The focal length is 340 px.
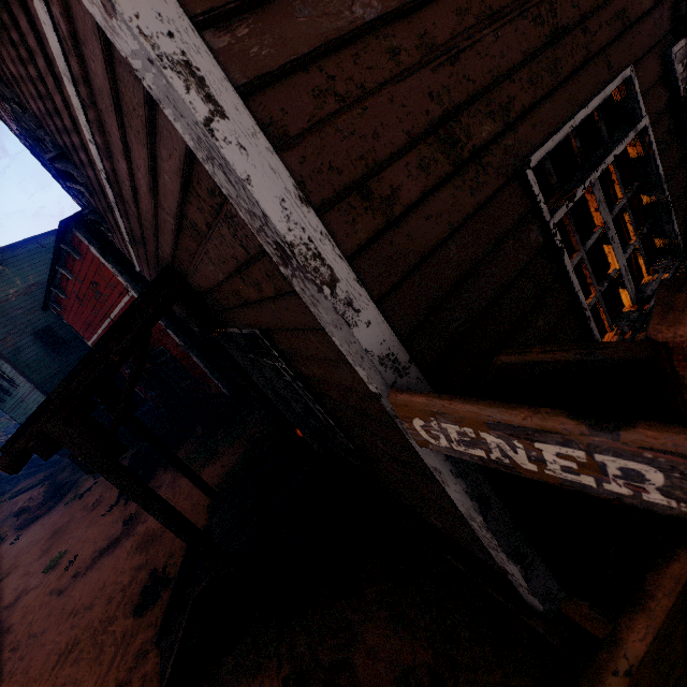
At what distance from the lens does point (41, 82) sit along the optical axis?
2.25 meters

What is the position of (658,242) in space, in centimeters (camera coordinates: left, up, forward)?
(-251, 81, 274)

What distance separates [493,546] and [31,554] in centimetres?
1797

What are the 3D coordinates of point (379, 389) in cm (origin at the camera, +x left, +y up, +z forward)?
(-16, -20, 153)

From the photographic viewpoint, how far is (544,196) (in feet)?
16.4

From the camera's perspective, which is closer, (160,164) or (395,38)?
(395,38)

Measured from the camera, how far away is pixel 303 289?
1.38m

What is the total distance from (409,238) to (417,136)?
442 millimetres

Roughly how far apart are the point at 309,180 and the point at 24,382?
22.1 meters

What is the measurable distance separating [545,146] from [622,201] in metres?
1.05

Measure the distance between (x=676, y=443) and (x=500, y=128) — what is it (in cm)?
170

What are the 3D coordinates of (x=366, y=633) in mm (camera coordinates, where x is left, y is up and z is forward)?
(-250, -3142, 3717)

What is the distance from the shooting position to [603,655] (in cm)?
69

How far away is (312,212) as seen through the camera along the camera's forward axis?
4.13 feet

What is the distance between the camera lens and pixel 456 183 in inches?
64.2

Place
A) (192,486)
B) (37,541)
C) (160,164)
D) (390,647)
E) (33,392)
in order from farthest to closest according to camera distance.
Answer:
(33,392)
(37,541)
(192,486)
(390,647)
(160,164)

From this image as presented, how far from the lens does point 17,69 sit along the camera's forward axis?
2.58 meters

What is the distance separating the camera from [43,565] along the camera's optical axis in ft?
36.5

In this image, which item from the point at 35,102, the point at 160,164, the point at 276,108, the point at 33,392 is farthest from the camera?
the point at 33,392

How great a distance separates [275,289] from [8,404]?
87.9 ft

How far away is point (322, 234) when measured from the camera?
128cm

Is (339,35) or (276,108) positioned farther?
(339,35)

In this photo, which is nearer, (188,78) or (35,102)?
(188,78)
